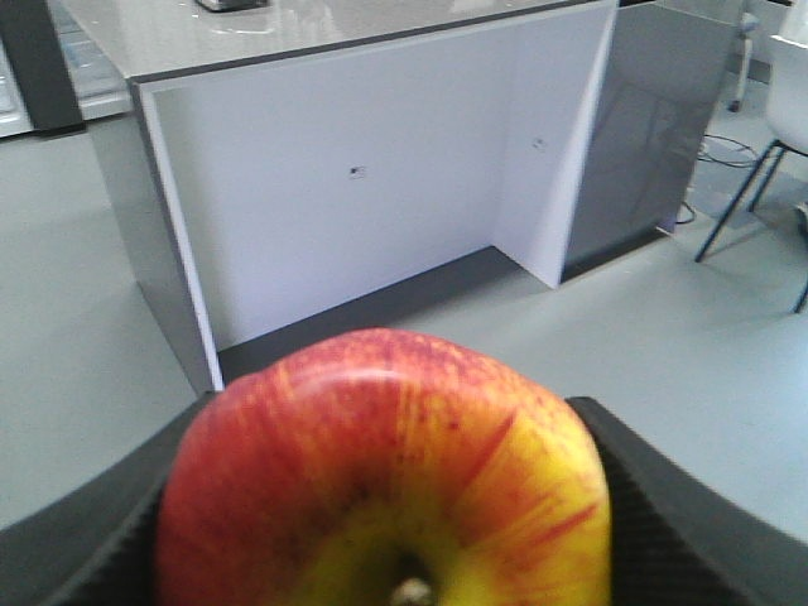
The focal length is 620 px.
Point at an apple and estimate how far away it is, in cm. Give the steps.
Location: (385, 467)
Edge pixels: (173, 467), (601, 467)
Size in pixels = 601 - 173 = 428 px
True size: about 6.2 cm
Distance = focal length * true size / size in pixels = 620 * 6.2 / 428 = 9.0 cm
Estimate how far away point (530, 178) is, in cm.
200.8
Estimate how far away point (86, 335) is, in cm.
183.4
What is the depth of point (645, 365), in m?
1.805
